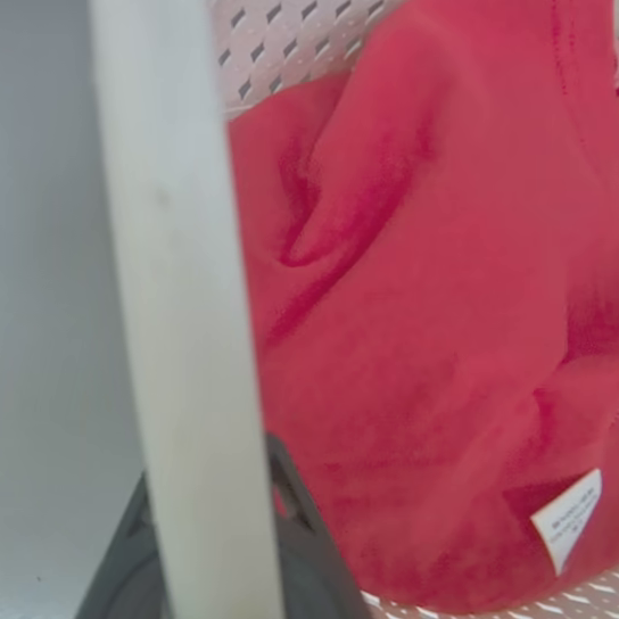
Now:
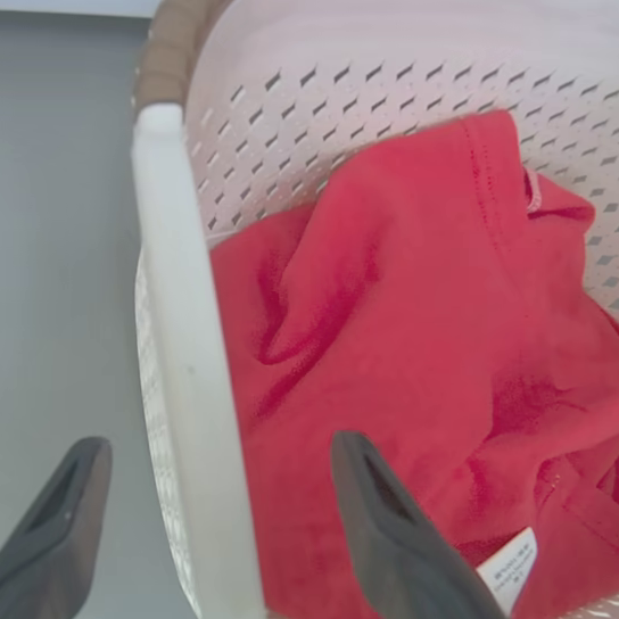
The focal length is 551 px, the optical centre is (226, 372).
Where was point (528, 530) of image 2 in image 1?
[595, 472]
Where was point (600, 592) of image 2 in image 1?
out of view
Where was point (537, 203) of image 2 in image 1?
out of view
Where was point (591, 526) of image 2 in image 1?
out of view
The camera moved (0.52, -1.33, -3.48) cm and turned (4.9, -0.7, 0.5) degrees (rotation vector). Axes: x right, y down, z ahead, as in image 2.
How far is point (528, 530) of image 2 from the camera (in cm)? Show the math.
In image 1: (595, 472)
Lens distortion: small
Corrected for the turn = (595, 472) rotated by (-4.9, 0.7, -0.5) degrees = (613, 519)
Parallax in x = 613 − 528 = 85 px
Pixels from centre = 613 − 226 = 387 px
Depth = (focal length × move right − pixels from centre × move ahead) ÷ parallax = (551 × 0.52 − 387 × (-3.48)) ÷ 85 = (286.52 − (-1346.76)) ÷ 85 = 1633.28 ÷ 85 = 19.2 cm
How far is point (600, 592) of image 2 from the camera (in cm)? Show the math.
In image 1: out of view, so can't triangulate
Depth by eye ≈ 22.1 cm
